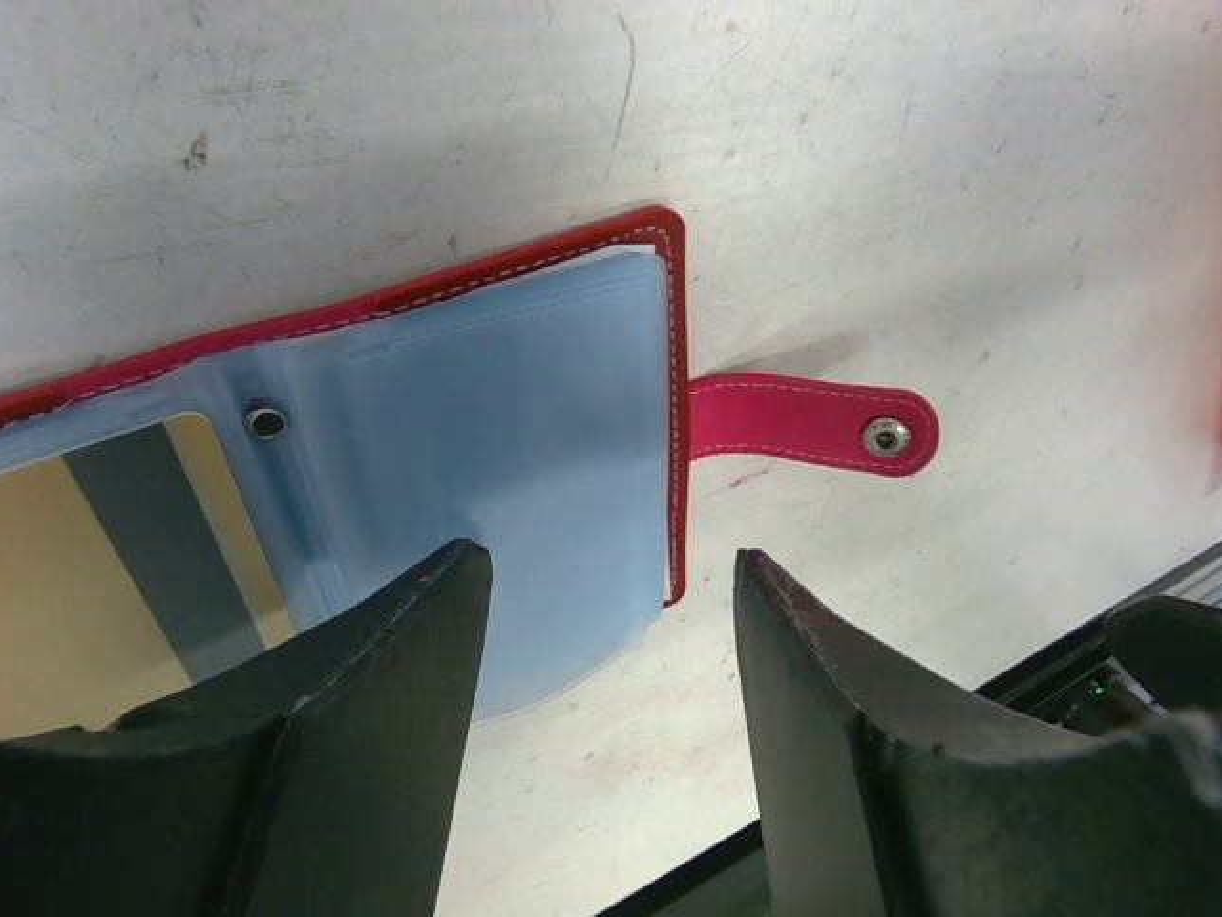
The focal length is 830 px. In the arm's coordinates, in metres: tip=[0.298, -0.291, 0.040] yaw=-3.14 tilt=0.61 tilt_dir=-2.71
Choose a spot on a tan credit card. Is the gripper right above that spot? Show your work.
Tan credit card: pixel (0, 635)
Where the gripper would land: (555, 502)
Gap right in the picture ≈ -0.091 m
Gap up in the picture ≈ 0.010 m (measured parallel to the ground, though from here the point appears below the landing spot)
Picture right, in the arm's axes = (cos(yaw), sin(yaw)) = (cos(-3.14), sin(-3.14)) = (-1.000, -0.002)
Picture up, in the arm's axes = (-sin(yaw), cos(yaw)) = (0.002, -1.000)
Move = gap right * picture right + gap up * picture up = -0.091 * (-1.000, -0.002) + 0.010 * (0.002, -1.000) = (0.091, -0.010) m
Goal = tip + move = (0.298, -0.291) + (0.091, -0.010) = (0.389, -0.301) m
Length of the move = sqrt(0.091^2 + (-0.010)^2) = 0.092 m
Lined up (within 0.02 m)? 0.092 >= 0.02, so no
